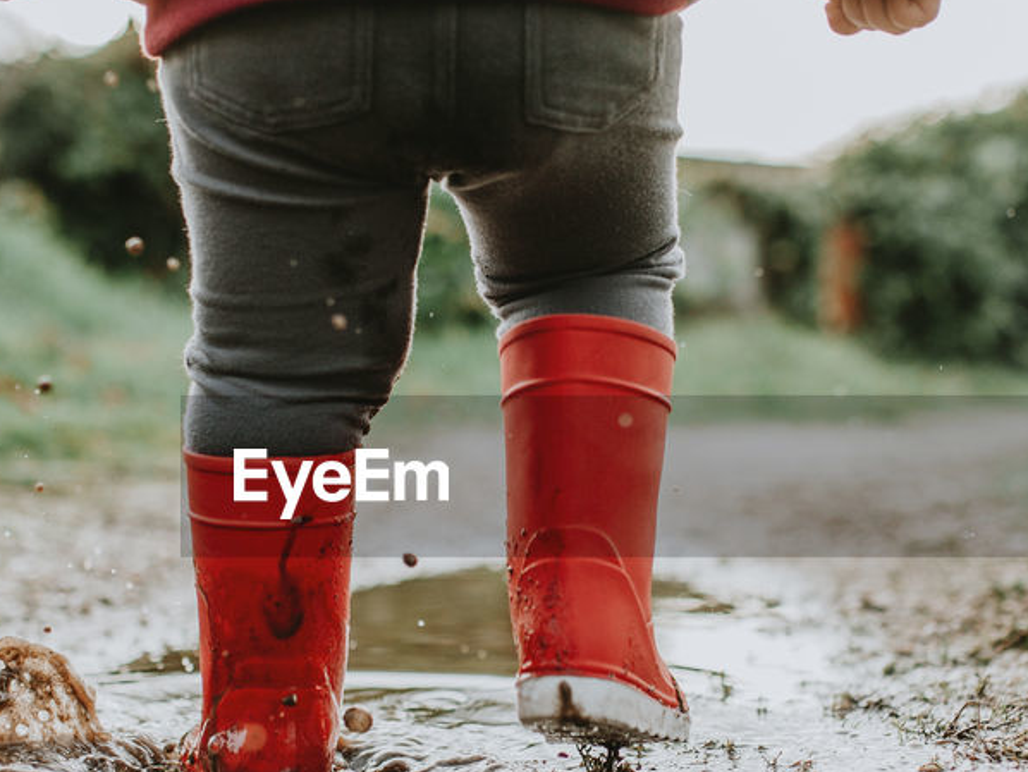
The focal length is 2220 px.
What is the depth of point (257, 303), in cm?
95.5
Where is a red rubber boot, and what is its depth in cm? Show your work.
Position in the image: (587, 525)
Opposite edges: (578, 313), (595, 736)
Size in the image = √((595 − 578)² + (736 − 313)²) = 423 px
Physical size ≈ 18.8 cm
Depth = focal length × physical size / size in the image = 2220 × 18.8 / 423 = 98.7 cm
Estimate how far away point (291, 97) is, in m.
0.909
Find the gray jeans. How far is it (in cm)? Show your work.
Position in the image: (367, 171)
Opposite edges: (189, 284), (674, 73)
Size in the image = √((674 − 189)² + (284 − 73)²) = 529 px
Physical size ≈ 22.6 cm
Depth = focal length × physical size / size in the image = 2220 × 22.6 / 529 = 94.8 cm
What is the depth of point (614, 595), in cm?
97.0
